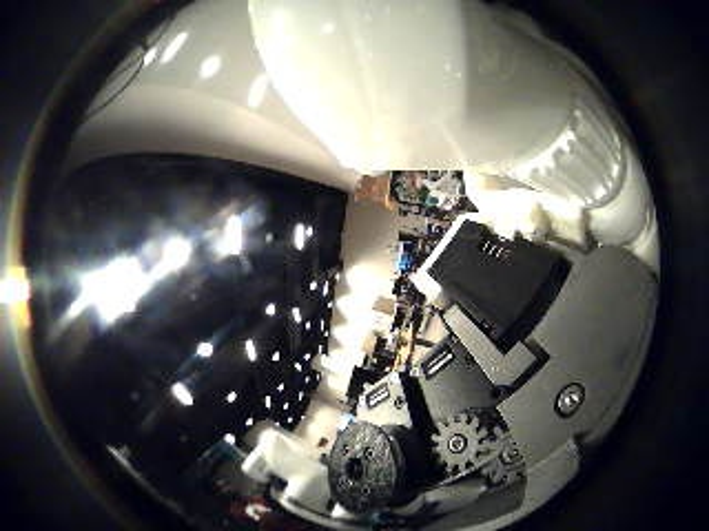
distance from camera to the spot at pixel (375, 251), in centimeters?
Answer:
532.1 centimeters.
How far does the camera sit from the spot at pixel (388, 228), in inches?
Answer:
201.3 inches.
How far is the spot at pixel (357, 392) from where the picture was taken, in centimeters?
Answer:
187.1 centimeters.
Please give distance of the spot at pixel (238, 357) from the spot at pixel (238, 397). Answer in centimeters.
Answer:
126.9 centimeters.
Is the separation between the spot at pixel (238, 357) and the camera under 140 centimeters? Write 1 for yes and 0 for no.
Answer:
0
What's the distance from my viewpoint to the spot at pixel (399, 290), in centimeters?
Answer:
512.0 centimeters.
